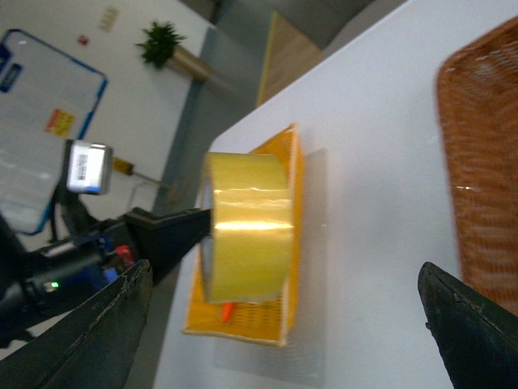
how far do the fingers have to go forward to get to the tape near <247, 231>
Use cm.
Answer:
8.6 centimeters ahead.
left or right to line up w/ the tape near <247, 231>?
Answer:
Hmm, left.
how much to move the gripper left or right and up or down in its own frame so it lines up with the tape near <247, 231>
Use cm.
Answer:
The gripper should go 1.5 centimeters left and 4.7 centimeters down.
